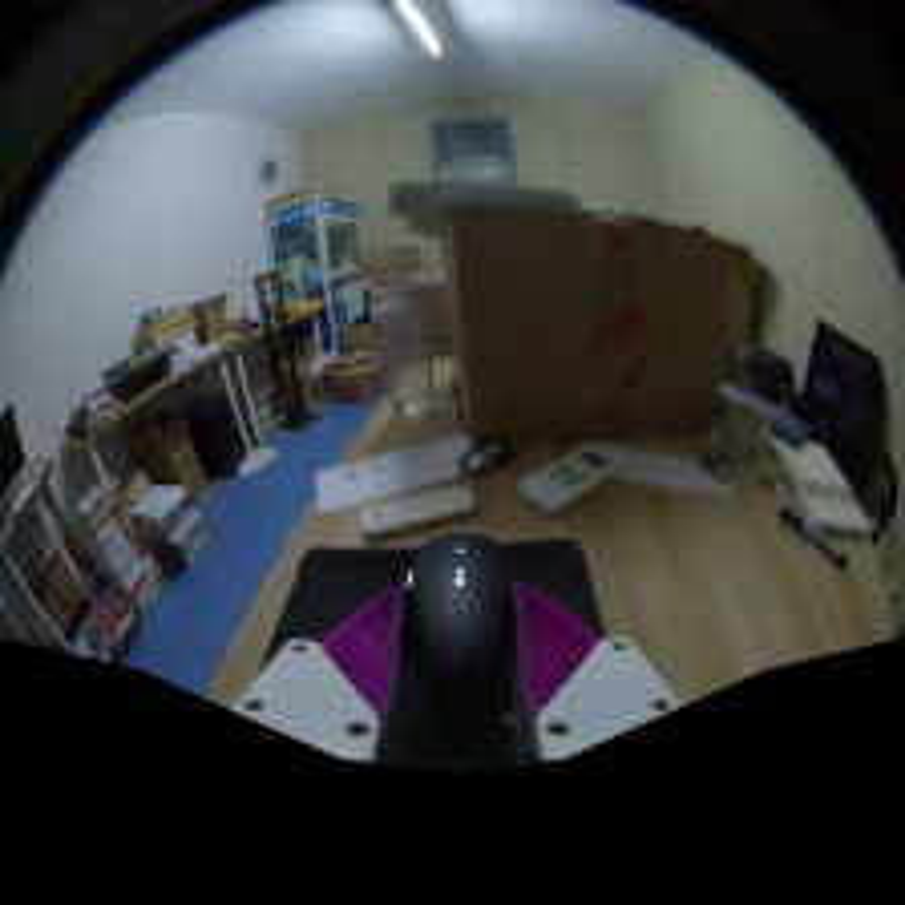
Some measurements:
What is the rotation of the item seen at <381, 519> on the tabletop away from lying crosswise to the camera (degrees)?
17
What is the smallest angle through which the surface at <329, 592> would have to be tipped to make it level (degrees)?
1
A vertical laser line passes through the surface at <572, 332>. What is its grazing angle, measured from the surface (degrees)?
0
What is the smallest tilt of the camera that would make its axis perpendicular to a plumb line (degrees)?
30
